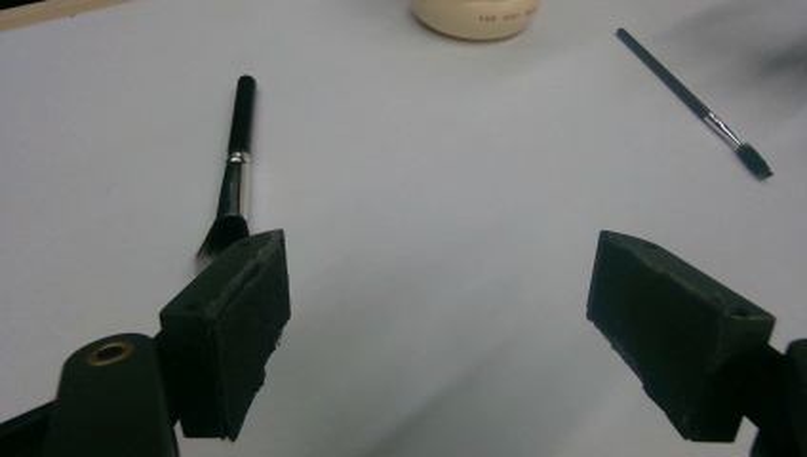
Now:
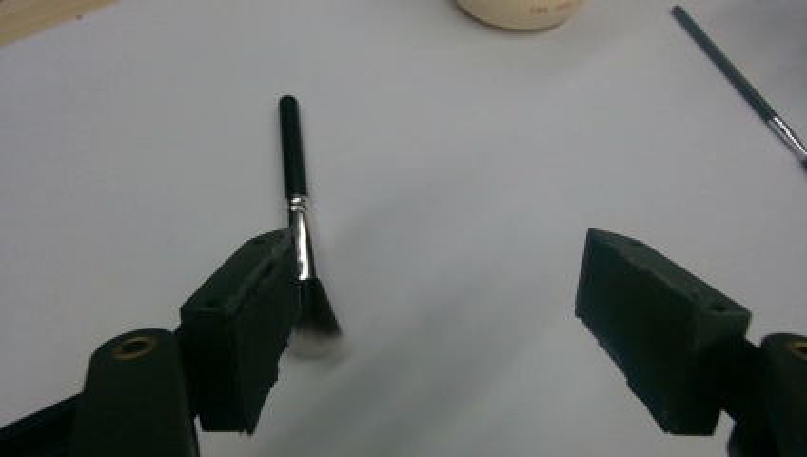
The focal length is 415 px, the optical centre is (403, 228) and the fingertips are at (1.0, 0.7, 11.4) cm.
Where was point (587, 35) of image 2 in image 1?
[537, 47]
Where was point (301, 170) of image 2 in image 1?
[247, 132]
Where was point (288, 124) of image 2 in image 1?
[242, 97]
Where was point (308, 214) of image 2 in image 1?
[246, 168]
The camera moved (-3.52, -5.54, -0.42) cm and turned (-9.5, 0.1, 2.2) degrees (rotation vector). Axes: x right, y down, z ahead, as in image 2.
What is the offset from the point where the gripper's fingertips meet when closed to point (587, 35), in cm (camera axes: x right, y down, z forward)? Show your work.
Match in image 1: (537, 47)
Lens distortion: small
With the camera's turn undone = (537, 47) rotated by (9.5, -0.1, -2.2) degrees = (540, -48)
Shift in y = -48 - 35 = -83 px
Pixels from centre = -48 - 228 = -276 px
Depth = (focal length * move down - pixels from centre * move ahead) / shift = (415 * (-5.54) - (-276) * (-0.42)) / (-83) = (-2299.1 - 115.92) / (-83) = -2415.02 / (-83) = 29.1 cm
Right of the camera ≈ 13.0 cm
Down from the camera ≈ -13.8 cm
From the fingertips = (right, down, depth) - fingertips = (13.0, -13.8, 29.1) - (1.0, 0.7, 11.4) = (12.0, -14.5, 17.7) cm
Would closing now pinch that exact spot? no
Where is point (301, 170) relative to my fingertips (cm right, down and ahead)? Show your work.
Match in image 1: (247, 132)
Lens distortion: small
With the camera's turn undone = (247, 132) rotated by (9.5, -0.1, -2.2) degrees = (233, 62)
Shift in y = 62 - 170 = -108 px
Pixels from centre = 62 - 228 = -166 px
Depth = (focal length * move down - pixels from centre * move ahead) / shift = (415 * (-5.54) - (-166) * (-0.42)) / (-108) = (-2299.1 - 69.72) / (-108) = -2368.82 / (-108) = 21.9 cm
Right of the camera = (x - centre x) * depth / focal length = (301 - 403) * 21.9 / 415 = -5.4 cm
Down from the camera = (y - centre y) * depth / focal length = (170 - 228) * 21.9 / 415 = -3.1 cm
From the fingertips = (right, down, depth) - fingertips = (-5.4, -3.1, 21.9) - (1.0, 0.7, 11.4) = (-6.4, -3.8, 10.5) cm
Would closing now pinch that exact spot? no
